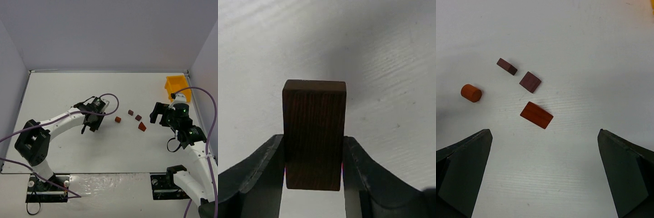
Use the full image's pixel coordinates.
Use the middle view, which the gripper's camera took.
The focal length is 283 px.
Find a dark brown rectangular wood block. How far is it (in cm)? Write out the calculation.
Location: (314, 133)
Opposite edges: (283, 134), (343, 136)
Span in pixels = √((343 - 283)² + (136 - 134)²) = 60 px
Real span ≈ 3.0 cm
Distance from the camera = focal length · real span / span in pixels = 283 · 3.0 / 60 = 14.2 cm
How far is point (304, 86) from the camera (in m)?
0.135
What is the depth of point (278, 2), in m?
0.168
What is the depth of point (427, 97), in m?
0.188
